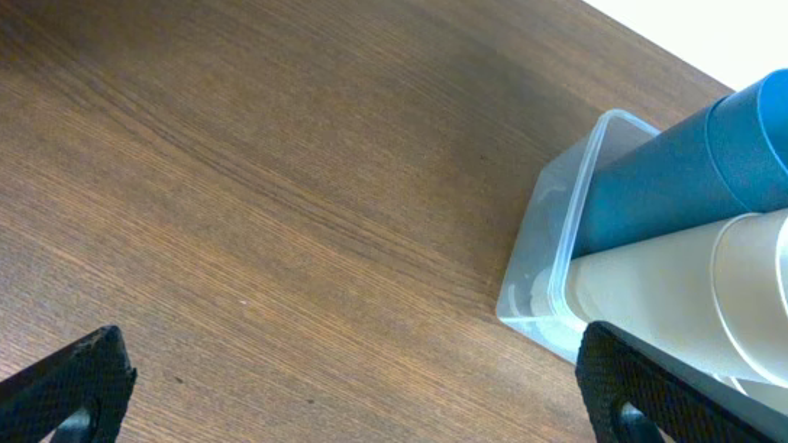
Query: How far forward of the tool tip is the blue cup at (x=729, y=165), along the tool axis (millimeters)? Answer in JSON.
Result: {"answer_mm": 174}
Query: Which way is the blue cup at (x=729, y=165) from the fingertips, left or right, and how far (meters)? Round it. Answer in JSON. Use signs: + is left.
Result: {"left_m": -0.21}
